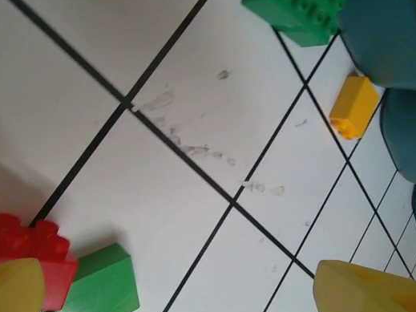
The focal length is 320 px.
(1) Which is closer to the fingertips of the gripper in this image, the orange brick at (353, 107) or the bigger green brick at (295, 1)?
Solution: bigger green brick
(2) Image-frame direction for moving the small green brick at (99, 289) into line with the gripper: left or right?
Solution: right
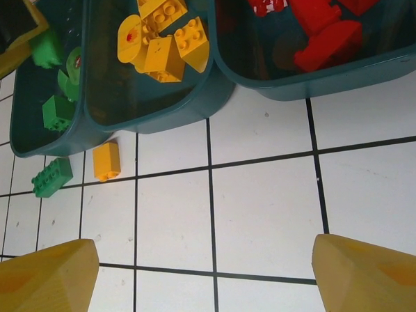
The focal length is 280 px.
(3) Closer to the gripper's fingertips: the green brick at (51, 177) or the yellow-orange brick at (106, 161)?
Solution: yellow-orange brick
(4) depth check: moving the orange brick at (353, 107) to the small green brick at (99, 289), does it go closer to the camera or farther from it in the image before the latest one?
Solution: closer
